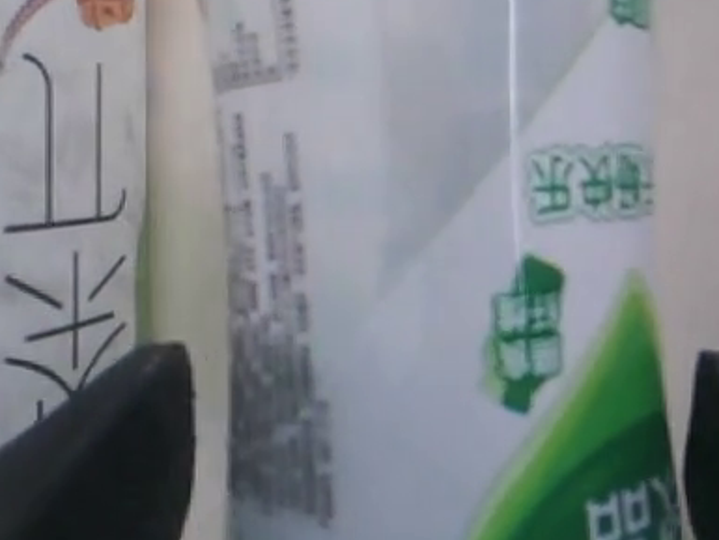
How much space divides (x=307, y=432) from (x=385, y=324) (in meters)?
0.01

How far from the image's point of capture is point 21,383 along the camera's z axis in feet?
0.45

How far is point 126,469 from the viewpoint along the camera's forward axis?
0.10 metres

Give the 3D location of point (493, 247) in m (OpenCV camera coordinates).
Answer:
(0.014, -0.002, 0.092)

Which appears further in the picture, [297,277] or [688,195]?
[688,195]

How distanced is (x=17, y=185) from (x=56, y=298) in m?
0.02

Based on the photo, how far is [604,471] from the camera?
0.305ft

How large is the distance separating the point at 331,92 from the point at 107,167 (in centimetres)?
6.6

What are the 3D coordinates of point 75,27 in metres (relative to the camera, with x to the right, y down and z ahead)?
(-0.042, -0.037, 0.140)

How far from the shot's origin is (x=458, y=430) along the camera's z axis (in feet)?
0.30

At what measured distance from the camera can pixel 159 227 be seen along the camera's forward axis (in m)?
0.18

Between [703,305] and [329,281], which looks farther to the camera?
[703,305]

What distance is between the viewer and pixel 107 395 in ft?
0.34

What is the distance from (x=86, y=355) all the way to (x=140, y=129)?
1.56 inches

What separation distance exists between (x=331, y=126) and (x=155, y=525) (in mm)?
51

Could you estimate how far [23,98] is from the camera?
0.434ft

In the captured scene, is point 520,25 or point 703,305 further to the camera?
point 703,305

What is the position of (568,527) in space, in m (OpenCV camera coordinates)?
(0.021, 0.025, 0.093)

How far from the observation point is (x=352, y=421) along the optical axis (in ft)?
0.32

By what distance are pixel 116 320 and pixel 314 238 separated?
6.9cm

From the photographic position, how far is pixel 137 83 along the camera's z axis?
0.16m
